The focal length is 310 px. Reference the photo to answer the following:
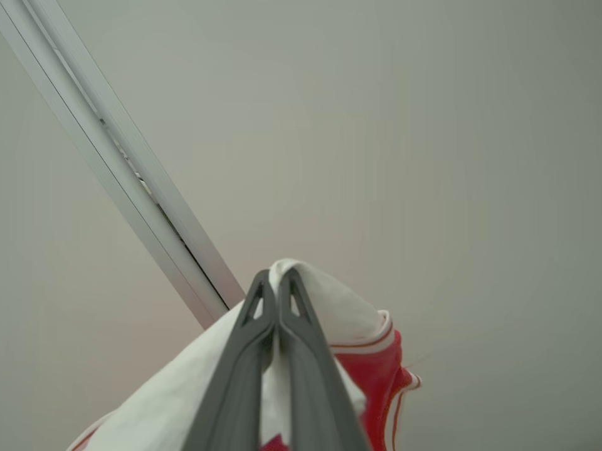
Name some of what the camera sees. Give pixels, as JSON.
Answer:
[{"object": "similar rail", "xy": [122, 169]}, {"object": "garment", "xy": [342, 319]}]

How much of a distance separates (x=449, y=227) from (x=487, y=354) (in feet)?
0.557

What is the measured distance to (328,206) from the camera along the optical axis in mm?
374

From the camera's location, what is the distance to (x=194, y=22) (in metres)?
0.347

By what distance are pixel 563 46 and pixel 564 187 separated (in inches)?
5.54

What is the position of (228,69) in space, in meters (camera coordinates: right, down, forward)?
(-0.083, -0.176, 0.357)

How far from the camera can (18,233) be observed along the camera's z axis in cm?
33.1

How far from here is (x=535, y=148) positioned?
0.347 metres

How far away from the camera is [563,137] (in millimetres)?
344

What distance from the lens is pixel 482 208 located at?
0.361 meters

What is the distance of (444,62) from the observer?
34.2 centimetres

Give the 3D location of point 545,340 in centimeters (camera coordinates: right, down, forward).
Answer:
(29.2, 13.8, 37.8)

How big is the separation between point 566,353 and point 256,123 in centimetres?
46.1

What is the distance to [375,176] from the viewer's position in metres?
0.365

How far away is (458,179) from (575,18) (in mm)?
186
